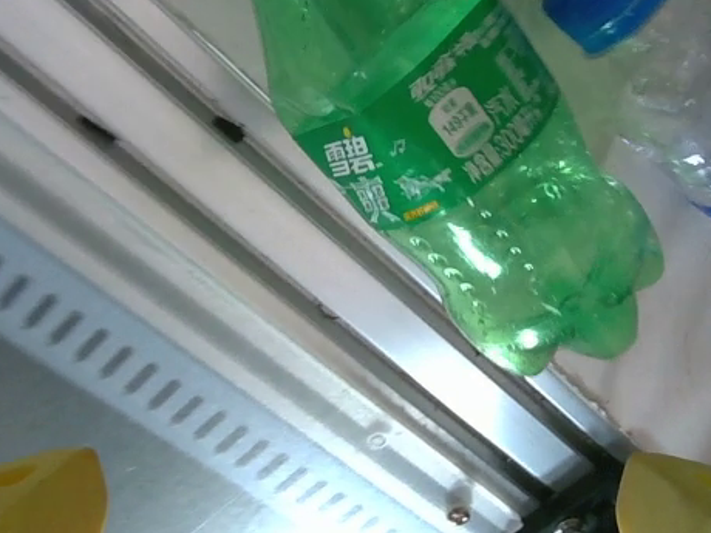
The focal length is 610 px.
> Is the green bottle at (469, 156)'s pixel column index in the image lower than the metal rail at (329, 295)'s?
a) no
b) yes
a
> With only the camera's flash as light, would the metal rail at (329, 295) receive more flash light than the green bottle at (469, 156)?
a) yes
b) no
b
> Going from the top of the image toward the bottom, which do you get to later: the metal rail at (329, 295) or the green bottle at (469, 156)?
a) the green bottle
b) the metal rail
b
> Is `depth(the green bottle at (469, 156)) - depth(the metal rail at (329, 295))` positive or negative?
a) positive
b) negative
b
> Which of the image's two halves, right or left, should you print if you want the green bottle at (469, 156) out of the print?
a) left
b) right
a
